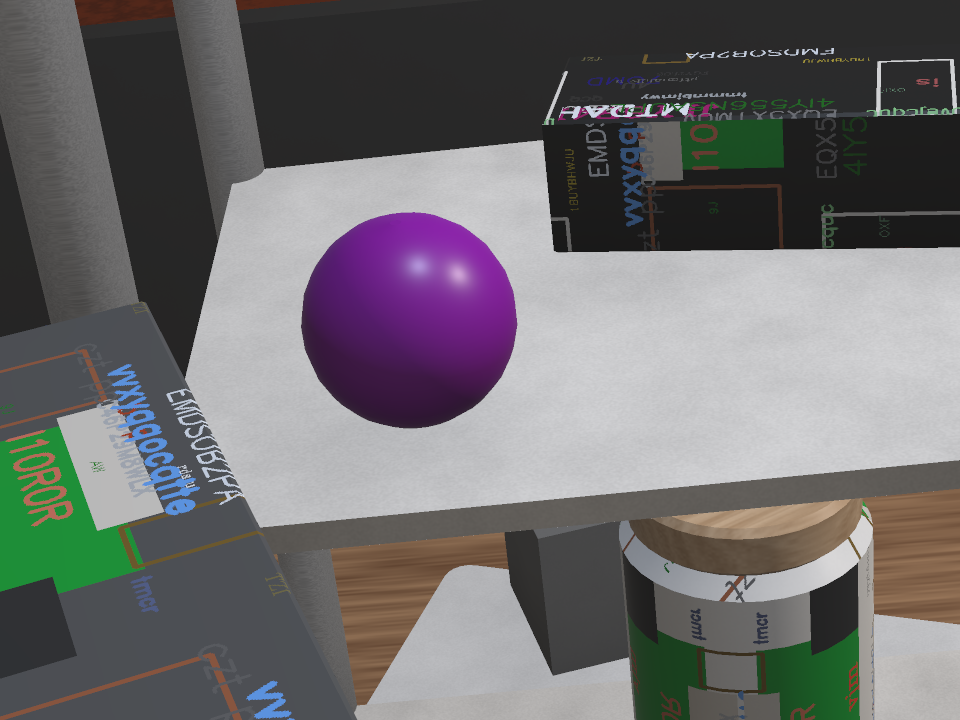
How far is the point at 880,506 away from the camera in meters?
0.742

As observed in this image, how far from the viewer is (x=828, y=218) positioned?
475 millimetres

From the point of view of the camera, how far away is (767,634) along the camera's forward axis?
1.672 ft

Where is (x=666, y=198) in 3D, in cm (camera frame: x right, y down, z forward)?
(4.6, -4.0, 48.0)

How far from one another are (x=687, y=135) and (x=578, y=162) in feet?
0.092

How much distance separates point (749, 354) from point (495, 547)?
321 mm

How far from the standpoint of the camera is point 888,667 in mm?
647

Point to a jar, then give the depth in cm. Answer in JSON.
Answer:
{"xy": [751, 613], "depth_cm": 50.6}

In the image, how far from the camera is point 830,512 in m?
0.504

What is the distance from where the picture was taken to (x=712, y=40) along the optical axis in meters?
0.879

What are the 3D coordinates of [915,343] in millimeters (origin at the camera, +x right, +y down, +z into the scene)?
(98, -4, 434)

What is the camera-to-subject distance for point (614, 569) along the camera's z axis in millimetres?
654

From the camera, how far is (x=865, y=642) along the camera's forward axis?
0.532 m

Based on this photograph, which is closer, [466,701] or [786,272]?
[786,272]

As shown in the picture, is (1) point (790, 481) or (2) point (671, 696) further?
(2) point (671, 696)

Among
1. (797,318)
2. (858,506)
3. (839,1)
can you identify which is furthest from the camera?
(839,1)

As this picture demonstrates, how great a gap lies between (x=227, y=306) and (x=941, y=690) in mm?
288

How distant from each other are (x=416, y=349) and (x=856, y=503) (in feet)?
0.551
